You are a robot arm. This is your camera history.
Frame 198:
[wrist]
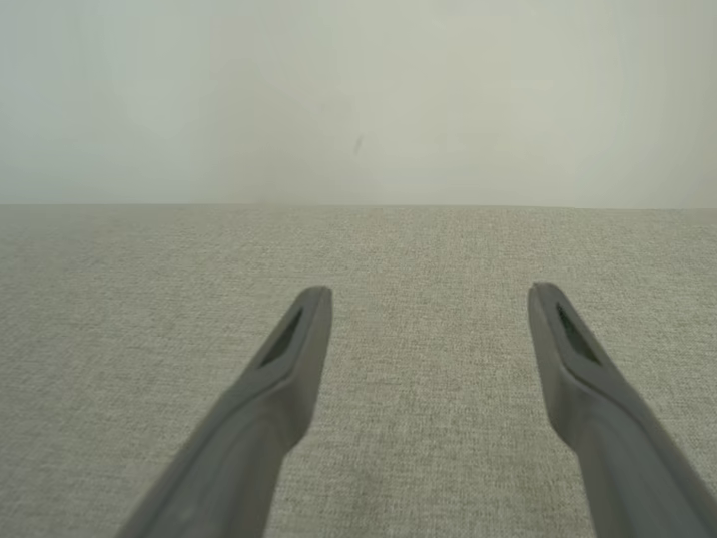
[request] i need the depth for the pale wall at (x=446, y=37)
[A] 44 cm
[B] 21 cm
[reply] [A]
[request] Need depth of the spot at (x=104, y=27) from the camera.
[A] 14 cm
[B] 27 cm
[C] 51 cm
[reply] [C]
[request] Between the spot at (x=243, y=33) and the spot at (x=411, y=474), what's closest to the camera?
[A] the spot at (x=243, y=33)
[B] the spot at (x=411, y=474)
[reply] [B]
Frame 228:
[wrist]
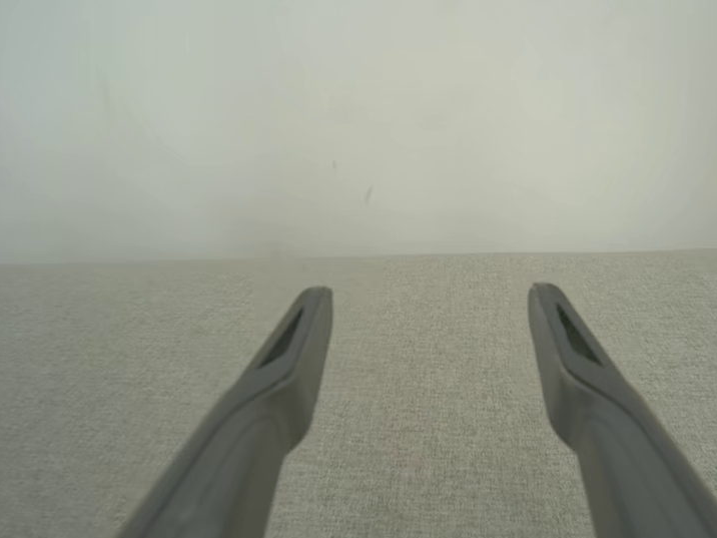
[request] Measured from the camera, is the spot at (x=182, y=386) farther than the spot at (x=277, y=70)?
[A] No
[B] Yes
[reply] [A]
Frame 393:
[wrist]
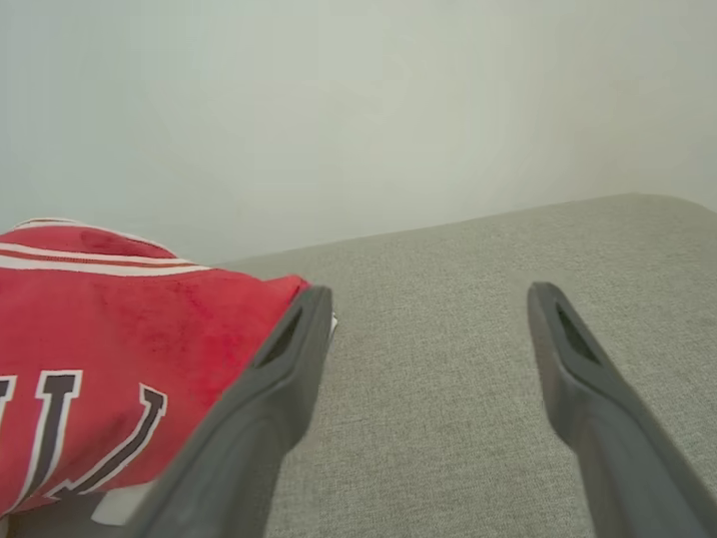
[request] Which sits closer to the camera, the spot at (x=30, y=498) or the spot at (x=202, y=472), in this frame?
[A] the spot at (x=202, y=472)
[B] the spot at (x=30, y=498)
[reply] [A]
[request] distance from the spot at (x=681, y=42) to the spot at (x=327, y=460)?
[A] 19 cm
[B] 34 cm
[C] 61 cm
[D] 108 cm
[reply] [C]
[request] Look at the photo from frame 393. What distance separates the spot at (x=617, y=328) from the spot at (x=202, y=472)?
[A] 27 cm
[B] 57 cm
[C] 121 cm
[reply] [A]
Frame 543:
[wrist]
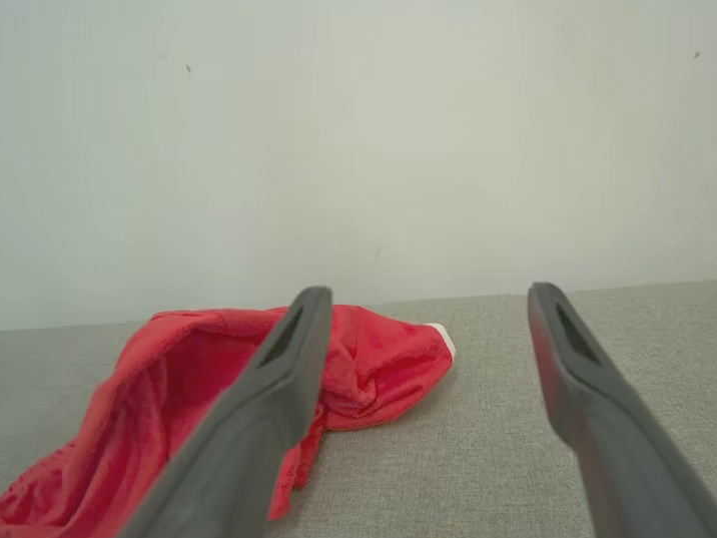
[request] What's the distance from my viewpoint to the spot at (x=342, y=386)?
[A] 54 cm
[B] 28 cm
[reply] [B]
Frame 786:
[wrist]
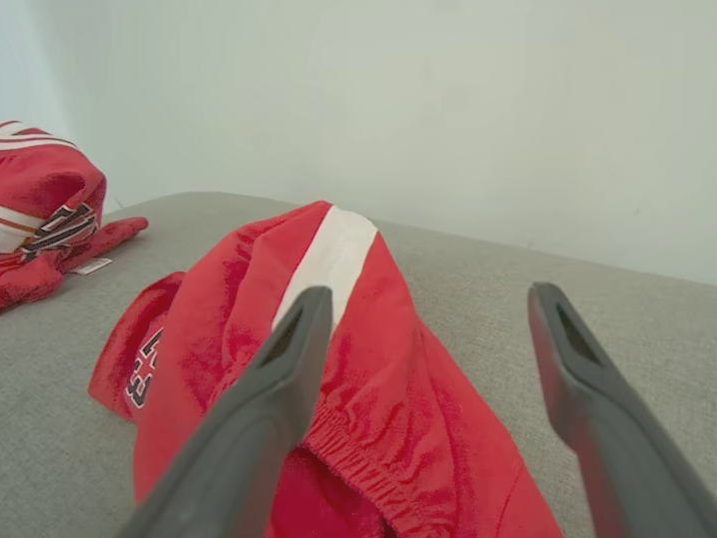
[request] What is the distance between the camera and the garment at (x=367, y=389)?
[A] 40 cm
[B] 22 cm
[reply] [B]
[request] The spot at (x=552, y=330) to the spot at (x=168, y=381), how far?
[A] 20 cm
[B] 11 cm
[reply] [A]
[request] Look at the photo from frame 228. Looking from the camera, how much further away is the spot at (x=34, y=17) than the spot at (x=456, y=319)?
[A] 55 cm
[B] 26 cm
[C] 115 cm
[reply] [B]
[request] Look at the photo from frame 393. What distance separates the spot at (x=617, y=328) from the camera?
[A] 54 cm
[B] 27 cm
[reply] [B]
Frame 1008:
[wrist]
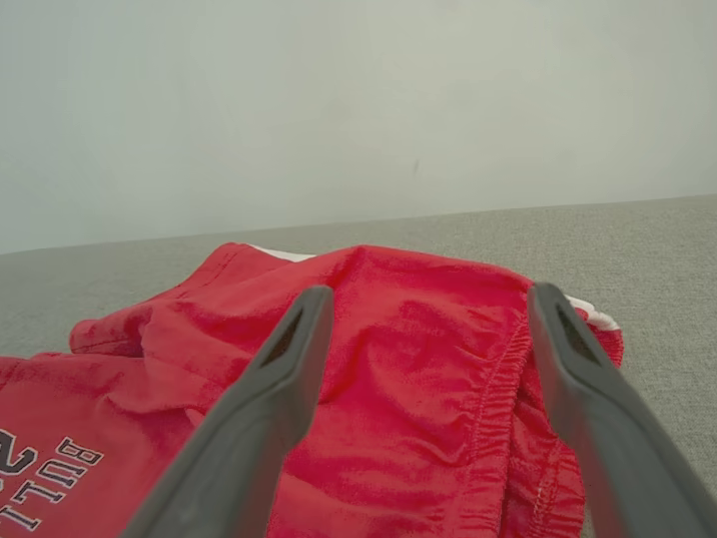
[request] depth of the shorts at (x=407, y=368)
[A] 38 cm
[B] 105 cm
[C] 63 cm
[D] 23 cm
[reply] [D]
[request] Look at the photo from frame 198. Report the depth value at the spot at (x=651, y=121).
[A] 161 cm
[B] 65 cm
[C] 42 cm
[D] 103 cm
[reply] [C]
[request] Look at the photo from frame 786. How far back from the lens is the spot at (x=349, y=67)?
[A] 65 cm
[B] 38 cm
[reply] [A]
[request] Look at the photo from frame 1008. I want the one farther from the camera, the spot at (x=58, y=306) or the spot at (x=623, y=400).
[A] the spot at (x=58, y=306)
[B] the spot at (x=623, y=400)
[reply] [A]
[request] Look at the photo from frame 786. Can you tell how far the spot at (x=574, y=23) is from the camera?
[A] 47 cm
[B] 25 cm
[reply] [A]
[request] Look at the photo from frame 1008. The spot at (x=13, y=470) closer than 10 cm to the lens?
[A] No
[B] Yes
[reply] [A]
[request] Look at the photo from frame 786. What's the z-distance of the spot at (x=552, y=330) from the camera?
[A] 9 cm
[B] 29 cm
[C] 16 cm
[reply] [A]
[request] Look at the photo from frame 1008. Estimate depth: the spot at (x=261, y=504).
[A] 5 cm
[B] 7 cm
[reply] [B]
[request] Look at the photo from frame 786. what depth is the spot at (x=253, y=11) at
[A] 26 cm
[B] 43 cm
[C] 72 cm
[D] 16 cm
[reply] [C]
